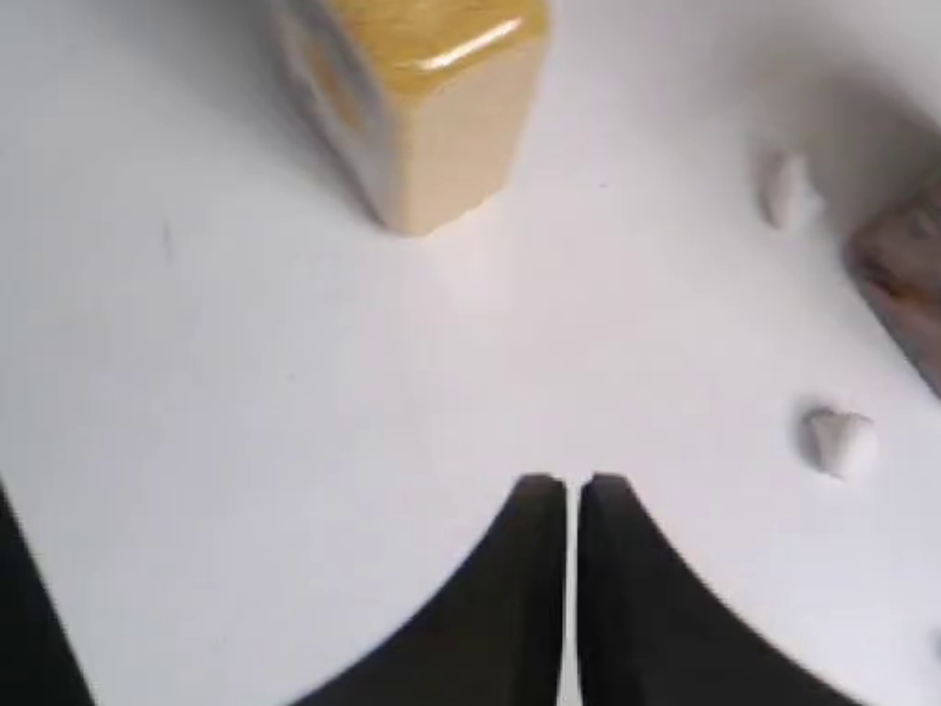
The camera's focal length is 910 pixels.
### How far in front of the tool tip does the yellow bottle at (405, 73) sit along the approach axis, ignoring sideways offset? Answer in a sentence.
The remaining forward travel before the fingers are even with the yellow bottle at (405, 73) is 6.0 inches.

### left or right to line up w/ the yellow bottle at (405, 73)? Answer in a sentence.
The yellow bottle at (405, 73) lies to the gripper's left.

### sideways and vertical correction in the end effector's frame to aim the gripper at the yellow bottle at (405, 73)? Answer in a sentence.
Aligning the claw with the yellow bottle at (405, 73) in the gripper frame takes 1.6 inches to the left and 2.1 inches up.

